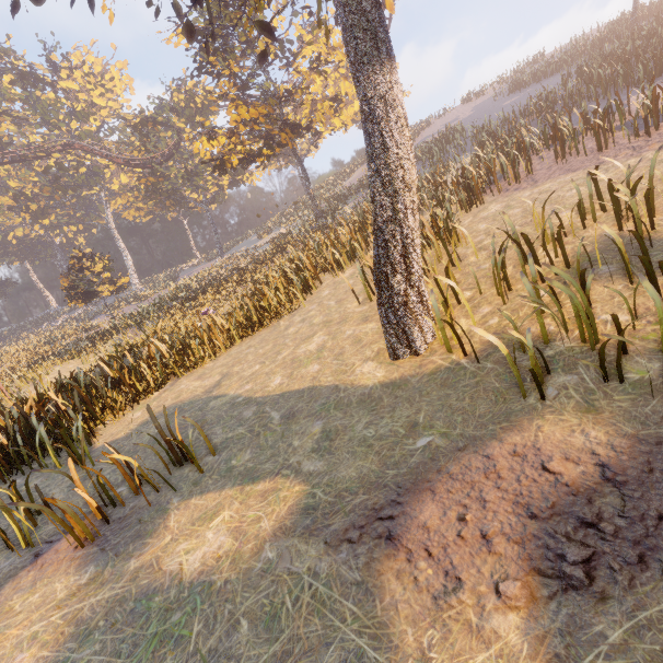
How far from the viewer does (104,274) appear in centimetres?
3385

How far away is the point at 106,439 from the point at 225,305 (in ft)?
41.0

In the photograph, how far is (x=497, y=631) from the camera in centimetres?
220

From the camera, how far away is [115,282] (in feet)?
114

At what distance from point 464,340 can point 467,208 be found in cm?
868

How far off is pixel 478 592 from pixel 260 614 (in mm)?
1765

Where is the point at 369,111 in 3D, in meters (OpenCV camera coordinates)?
(0.51, -3.00, 4.83)

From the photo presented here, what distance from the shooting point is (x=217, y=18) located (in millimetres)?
19621

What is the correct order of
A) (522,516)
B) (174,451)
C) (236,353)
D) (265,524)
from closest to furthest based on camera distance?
1. (522,516)
2. (265,524)
3. (174,451)
4. (236,353)

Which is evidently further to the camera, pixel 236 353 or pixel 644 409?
pixel 236 353

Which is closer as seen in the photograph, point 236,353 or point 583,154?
point 236,353

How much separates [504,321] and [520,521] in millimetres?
3312

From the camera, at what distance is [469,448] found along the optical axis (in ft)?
11.9

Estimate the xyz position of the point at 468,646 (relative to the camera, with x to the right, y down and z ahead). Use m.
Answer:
(0.87, 2.00, 2.19)

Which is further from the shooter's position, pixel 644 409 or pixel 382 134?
pixel 382 134

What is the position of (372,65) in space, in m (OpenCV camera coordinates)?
(0.54, -3.49, 4.67)

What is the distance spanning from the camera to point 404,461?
3.87 meters

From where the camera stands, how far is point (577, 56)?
34.4m

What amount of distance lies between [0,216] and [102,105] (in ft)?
70.8

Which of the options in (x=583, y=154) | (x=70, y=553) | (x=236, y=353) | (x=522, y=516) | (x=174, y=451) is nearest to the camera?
(x=522, y=516)

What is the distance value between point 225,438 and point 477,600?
460 cm

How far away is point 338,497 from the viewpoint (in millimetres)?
3774

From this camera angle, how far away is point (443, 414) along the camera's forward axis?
426cm
